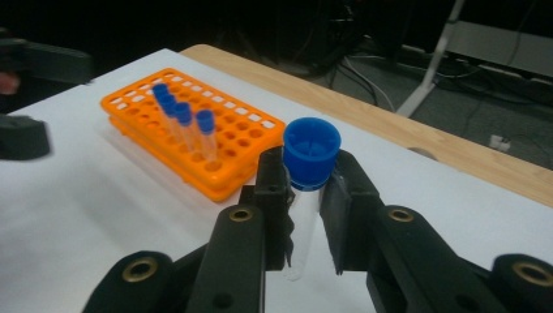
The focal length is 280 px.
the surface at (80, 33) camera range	96 centimeters
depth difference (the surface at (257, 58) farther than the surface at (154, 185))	128 centimeters
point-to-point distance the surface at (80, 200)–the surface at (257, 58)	143 centimeters
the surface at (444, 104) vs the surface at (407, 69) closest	the surface at (444, 104)
